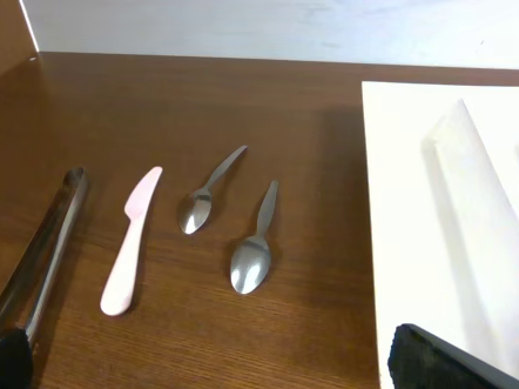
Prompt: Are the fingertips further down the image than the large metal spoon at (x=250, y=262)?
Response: Yep.

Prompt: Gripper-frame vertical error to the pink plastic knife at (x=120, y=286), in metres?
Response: down by 0.097

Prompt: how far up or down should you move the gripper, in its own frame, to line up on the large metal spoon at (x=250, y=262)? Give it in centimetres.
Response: down by 8.0

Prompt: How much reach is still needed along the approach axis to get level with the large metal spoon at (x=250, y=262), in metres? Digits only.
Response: 0.159

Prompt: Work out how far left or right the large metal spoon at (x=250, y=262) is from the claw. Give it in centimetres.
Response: right by 2.7

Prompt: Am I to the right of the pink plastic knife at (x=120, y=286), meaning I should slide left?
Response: Yep.

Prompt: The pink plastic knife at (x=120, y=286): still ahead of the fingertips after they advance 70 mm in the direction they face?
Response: Yep.

